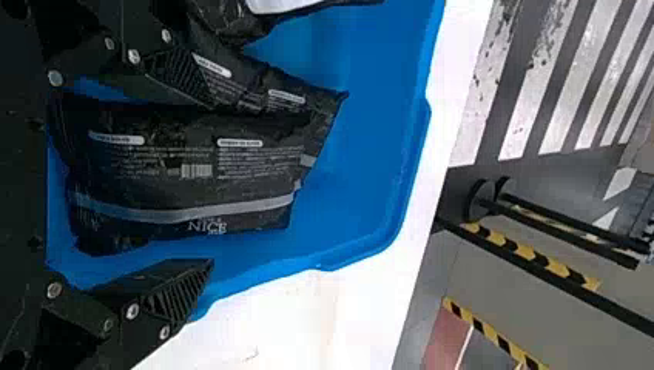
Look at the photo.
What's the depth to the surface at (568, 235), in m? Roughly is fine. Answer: 1.9 metres.
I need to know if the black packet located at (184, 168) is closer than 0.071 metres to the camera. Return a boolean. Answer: False
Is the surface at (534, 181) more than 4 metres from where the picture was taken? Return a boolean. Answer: False
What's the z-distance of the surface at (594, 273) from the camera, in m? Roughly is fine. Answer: 1.9 metres.
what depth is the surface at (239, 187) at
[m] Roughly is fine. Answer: 0.2 metres.
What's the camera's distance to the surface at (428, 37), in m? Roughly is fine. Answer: 0.2 metres.
